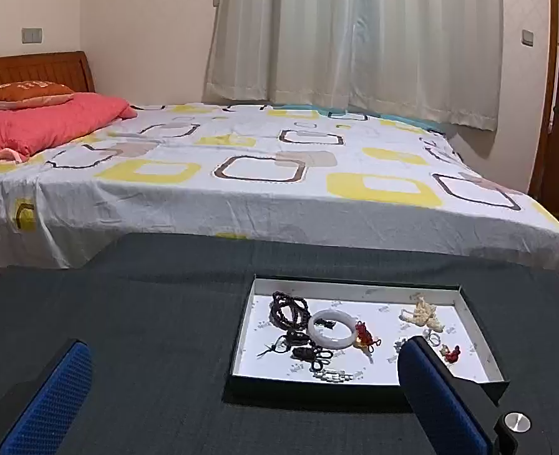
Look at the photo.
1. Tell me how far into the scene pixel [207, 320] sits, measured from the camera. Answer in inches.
20.2 in
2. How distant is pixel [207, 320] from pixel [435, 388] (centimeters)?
45.8 cm
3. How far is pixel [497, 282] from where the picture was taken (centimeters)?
65.8 cm
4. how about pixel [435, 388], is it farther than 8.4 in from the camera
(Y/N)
N
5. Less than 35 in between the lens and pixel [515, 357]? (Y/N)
Y
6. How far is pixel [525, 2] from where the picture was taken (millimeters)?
1667 mm
